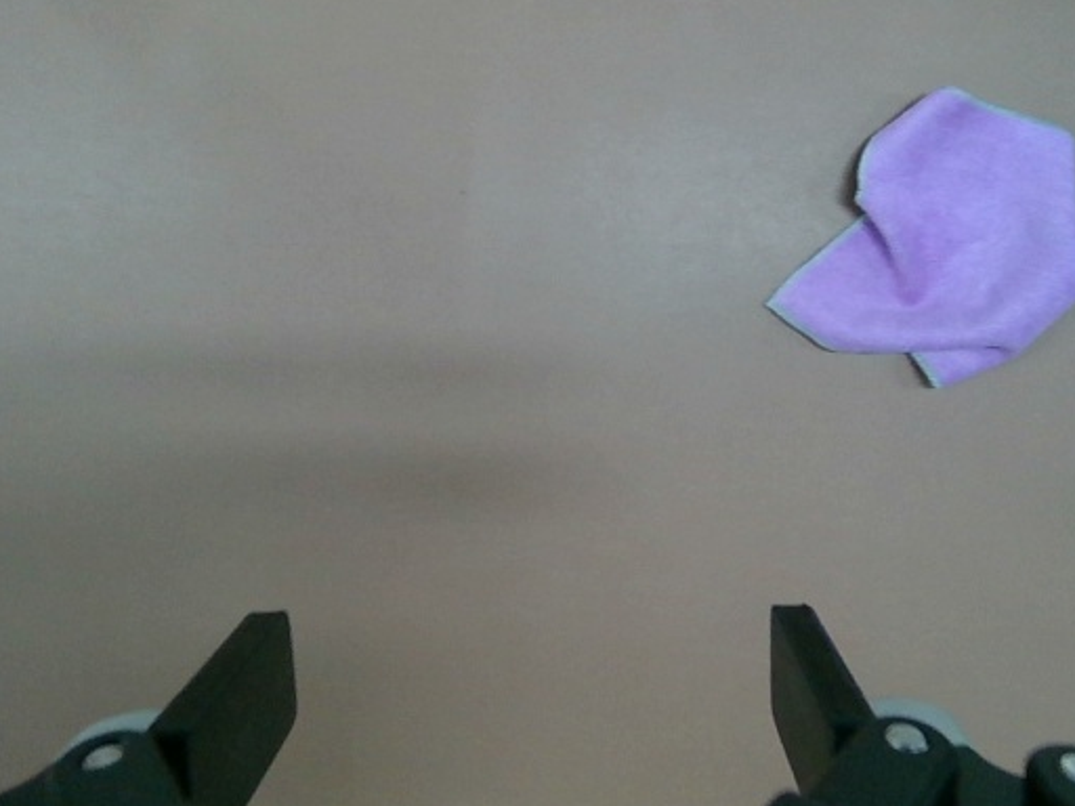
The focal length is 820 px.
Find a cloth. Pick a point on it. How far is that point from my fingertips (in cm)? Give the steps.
Where the fingertips would meet: at (535, 620), depth ≈ 16.4 cm
Cloth: at (958, 263), depth ≈ 60.6 cm
Forward = object depth - fingertip depth = 60.6 - 16.4 = 44.2 cm
Right of the fingertips ≈ 28.7 cm
Down from the fingertips ≈ -10.5 cm
Distance = sqrt(forward^2 + right^2 + down^2) = sqrt(44.2^2 + 28.7^2 + (-10.5)^2) = 53.7 cm
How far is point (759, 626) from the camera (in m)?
0.62
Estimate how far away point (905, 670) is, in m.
0.63
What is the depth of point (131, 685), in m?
0.62
